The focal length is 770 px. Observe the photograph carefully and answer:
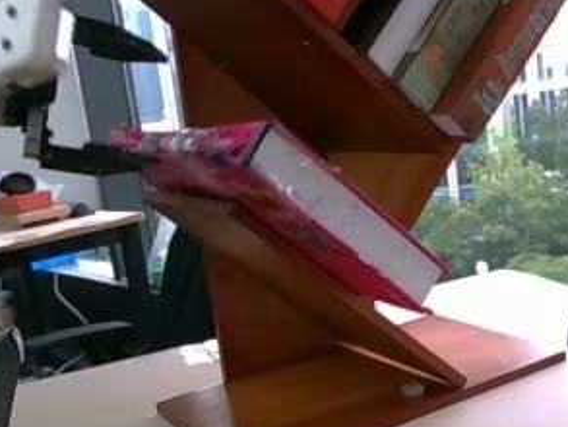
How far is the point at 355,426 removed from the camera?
0.52 metres

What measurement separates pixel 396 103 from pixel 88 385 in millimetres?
396

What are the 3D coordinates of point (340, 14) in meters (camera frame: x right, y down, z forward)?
(0.034, -0.123, 0.488)

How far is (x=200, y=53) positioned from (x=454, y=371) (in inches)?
12.29

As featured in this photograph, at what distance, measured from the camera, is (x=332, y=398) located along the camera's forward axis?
1.888 ft

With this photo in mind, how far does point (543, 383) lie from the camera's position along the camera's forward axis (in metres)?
0.56

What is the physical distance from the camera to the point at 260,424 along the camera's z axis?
550 millimetres

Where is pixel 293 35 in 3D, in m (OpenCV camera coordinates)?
(0.006, -0.114, 0.506)

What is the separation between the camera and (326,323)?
65.5 centimetres

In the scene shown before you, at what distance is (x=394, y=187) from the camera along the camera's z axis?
0.56 metres

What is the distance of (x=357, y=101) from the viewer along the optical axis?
0.55 meters

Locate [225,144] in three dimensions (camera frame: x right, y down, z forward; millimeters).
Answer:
(-32, -37, 419)

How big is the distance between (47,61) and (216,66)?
223 millimetres

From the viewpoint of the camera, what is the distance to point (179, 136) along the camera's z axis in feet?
1.54

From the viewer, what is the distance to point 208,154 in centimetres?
43.2

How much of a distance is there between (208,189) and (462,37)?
0.656 ft
